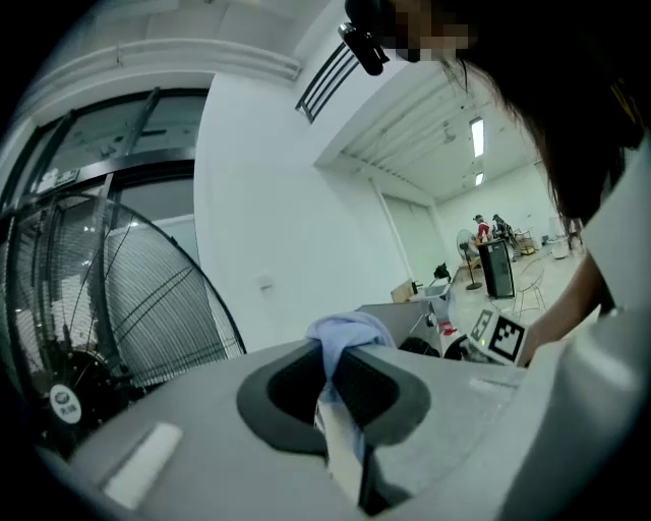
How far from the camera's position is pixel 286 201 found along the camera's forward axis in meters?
1.23

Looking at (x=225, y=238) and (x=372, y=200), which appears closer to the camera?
(x=225, y=238)

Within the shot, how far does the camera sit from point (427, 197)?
3.99m

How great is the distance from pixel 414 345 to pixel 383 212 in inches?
81.53

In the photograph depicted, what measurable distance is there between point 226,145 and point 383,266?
206.4cm

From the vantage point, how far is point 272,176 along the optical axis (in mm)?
1207

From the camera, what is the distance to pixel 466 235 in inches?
114.66

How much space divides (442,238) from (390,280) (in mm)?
3857

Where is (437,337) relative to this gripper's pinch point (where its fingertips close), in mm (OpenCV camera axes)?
(569, 331, 538)

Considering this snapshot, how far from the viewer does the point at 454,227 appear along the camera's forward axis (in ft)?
13.09

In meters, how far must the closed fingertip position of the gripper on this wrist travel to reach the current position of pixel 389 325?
0.60

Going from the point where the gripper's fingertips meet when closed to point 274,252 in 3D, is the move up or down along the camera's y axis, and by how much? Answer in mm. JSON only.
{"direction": "up", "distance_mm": 129}

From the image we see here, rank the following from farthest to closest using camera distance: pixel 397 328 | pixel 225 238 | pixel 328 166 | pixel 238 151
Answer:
pixel 328 166 → pixel 238 151 → pixel 225 238 → pixel 397 328

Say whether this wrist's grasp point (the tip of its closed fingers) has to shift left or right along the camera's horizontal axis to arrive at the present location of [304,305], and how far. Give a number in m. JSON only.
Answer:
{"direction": "left", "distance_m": 0.169}

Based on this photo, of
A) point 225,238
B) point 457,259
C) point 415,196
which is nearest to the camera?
point 225,238

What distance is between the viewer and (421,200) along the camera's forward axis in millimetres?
3662

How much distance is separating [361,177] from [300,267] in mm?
1767

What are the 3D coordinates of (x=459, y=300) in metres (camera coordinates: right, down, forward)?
(2.694, 0.761, 2.498)

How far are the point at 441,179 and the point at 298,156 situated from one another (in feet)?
12.17

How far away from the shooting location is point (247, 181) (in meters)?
1.06

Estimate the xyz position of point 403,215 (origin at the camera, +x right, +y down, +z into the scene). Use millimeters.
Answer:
(1587, -995, 2902)

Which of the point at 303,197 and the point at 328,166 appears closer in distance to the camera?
the point at 303,197

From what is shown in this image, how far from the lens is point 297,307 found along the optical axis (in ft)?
3.51

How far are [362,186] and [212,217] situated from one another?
6.187ft

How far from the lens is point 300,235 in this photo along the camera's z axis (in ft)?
4.06

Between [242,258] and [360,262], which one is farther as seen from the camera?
[360,262]

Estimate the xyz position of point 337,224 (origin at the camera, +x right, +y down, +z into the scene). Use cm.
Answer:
(10.7, -39.0, 150.7)
